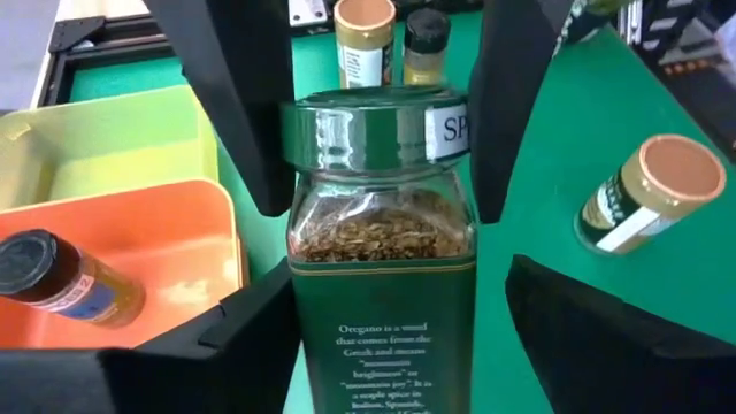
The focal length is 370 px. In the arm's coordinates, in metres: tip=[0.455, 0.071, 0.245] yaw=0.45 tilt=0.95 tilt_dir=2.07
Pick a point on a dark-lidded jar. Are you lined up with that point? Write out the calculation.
Dark-lidded jar: pixel (382, 230)
Spot straight below the gripper: (405, 275)
Error right in the picture ≈ -0.004 m
Error up in the picture ≈ -0.007 m (measured in the arm's xy plane; from this camera angle, the point appears above the landing spot)
Picture right, in the arm's axes = (cos(yaw), sin(yaw)) = (cos(0.45), sin(0.45)) = (0.900, 0.435)
Picture up, in the arm's axes = (-sin(yaw), cos(yaw)) = (-0.435, 0.900)
Move = error right × picture right + error up × picture up = -0.004 × (0.900, 0.435) + (-0.007) × (-0.435, 0.900) = (-0.001, -0.008) m
New position = tip + move = (0.455, 0.071) + (-0.001, -0.008) = (0.454, 0.063) m
Distance to move = √((-0.001)² + (-0.008)²) = 0.008 m
Lined up (within 0.02 m)? 0.008 < 0.02, so yes
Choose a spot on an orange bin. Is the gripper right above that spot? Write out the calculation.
Orange bin: pixel (156, 230)
Spot straight below the gripper: (405, 275)
Error right in the picture ≈ -0.216 m
Error up in the picture ≈ 0.127 m
Picture right, in the arm's axes = (cos(yaw), sin(yaw)) = (cos(0.45), sin(0.45)) = (0.900, 0.435)
Picture up, in the arm's axes = (-sin(yaw), cos(yaw)) = (-0.435, 0.900)
Move = error right × picture right + error up × picture up = -0.216 × (0.900, 0.435) + 0.127 × (-0.435, 0.900) = (-0.250, 0.020) m
New position = tip + move = (0.455, 0.071) + (-0.250, 0.020) = (0.205, 0.091) m
Distance to move = √((-0.250)² + 0.020²) = 0.251 m
Lined up (within 0.02 m)? 0.251 ≥ 0.02, so no
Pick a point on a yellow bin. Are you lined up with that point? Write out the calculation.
Yellow bin: pixel (131, 142)
Spot straight below the gripper: (405, 275)
Error right in the picture ≈ -0.281 m
Error up in the picture ≈ 0.239 m
Picture right, in the arm's axes = (cos(yaw), sin(yaw)) = (cos(0.45), sin(0.45)) = (0.900, 0.435)
Picture up, in the arm's axes = (-sin(yaw), cos(yaw)) = (-0.435, 0.900)
Move = error right × picture right + error up × picture up = -0.281 × (0.900, 0.435) + 0.239 × (-0.435, 0.900) = (-0.357, 0.093) m
New position = tip + move = (0.455, 0.071) + (-0.357, 0.093) = (0.098, 0.164) m
Distance to move = √((-0.357)² + 0.093²) = 0.369 m
Lined up (within 0.02 m)? 0.369 ≥ 0.02, so no
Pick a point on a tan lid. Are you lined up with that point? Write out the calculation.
Tan lid: pixel (683, 168)
Spot straight below the gripper: (405, 275)
Error right in the picture ≈ 0.208 m
Error up in the picture ≈ 0.129 m
Picture right, in the arm's axes = (cos(yaw), sin(yaw)) = (cos(0.45), sin(0.45)) = (0.900, 0.435)
Picture up, in the arm's axes = (-sin(yaw), cos(yaw)) = (-0.435, 0.900)
Move = error right × picture right + error up × picture up = 0.208 × (0.900, 0.435) + 0.129 × (-0.435, 0.900) = (0.131, 0.207) m
New position = tip + move = (0.455, 0.071) + (0.131, 0.207) = (0.586, 0.278) m
Distance to move = √(0.131² + 0.207²) = 0.245 m
Lined up (within 0.02 m)? 0.245 ≥ 0.02, so no
